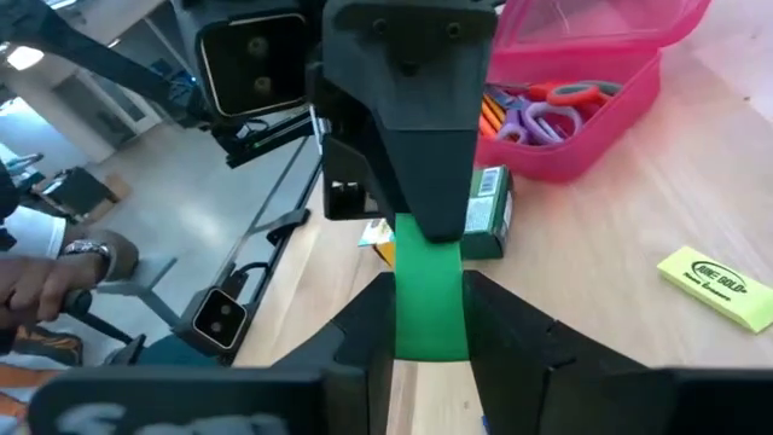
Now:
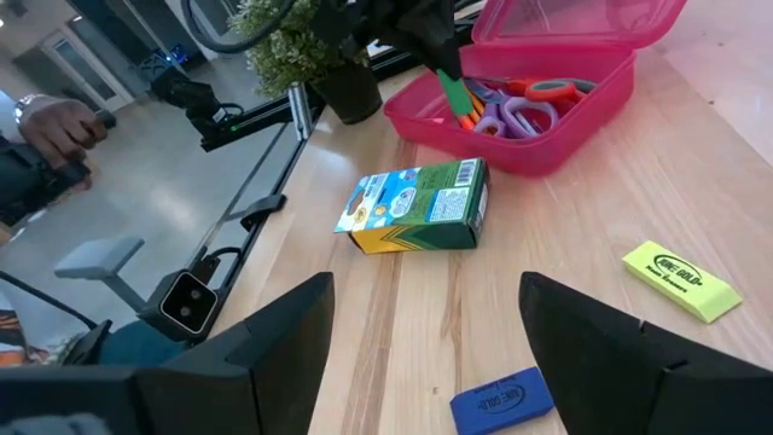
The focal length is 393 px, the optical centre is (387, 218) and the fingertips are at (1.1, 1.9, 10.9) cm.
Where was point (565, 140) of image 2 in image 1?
[590, 145]
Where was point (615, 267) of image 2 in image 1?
[650, 275]
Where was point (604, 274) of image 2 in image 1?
[638, 282]
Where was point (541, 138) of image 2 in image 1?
[564, 144]
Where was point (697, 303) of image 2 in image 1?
[742, 312]
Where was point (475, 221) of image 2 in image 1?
[500, 231]
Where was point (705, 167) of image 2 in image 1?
[743, 166]
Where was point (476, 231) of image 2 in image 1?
[502, 240]
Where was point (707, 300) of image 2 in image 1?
[753, 308]
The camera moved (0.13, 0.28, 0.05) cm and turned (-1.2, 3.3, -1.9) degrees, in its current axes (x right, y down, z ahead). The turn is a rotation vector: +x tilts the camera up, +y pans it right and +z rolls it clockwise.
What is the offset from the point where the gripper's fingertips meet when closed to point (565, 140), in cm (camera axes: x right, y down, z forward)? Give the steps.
Same point in image 1: (590, 145)
Lens distortion: small
Corrected for the turn = (590, 145) rotated by (1.2, -3.3, 1.9) degrees = (565, 145)
Shift in y = 145 - 140 = 5 px, too small to triangulate
Depth by eye ~ 28.4 cm
Right of the camera = (x - centre x) * depth / focal length = (565 - 387) * 28.4 / 393 = 12.9 cm
Down from the camera = (y - centre y) * depth / focal length = (140 - 218) * 28.4 / 393 = -5.6 cm
From the fingertips = (right, down, depth) - fingertips = (12.9, -5.6, 28.4) - (1.1, 1.9, 10.9) = (11.8, -7.5, 17.5) cm
Is that point where the fingertips would close? no
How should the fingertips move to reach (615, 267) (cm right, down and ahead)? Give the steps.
Same point in image 1: (650, 275)
Lens distortion: small
Corrected for the turn = (650, 275) rotated by (1.2, -3.3, 1.9) degrees = (616, 273)
Shift in y = 273 - 267 = 6 px, too small to triangulate
Depth by eye ~ 22.2 cm
Right of the camera = (x - centre x) * depth / focal length = (615 - 387) * 22.2 / 393 = 12.9 cm
Down from the camera = (y - centre y) * depth / focal length = (267 - 218) * 22.2 / 393 = 2.8 cm
From the fingertips = (right, down, depth) - fingertips = (12.9, 2.8, 22.2) - (1.1, 1.9, 10.9) = (11.8, 0.9, 11.3) cm
Is that point where the fingertips would close? no
